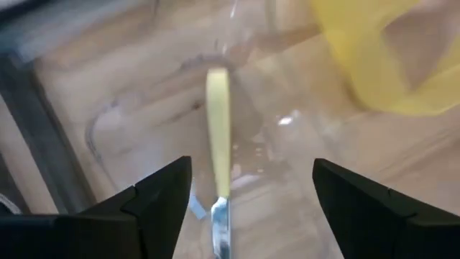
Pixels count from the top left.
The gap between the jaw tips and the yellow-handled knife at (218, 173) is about 10.7cm.
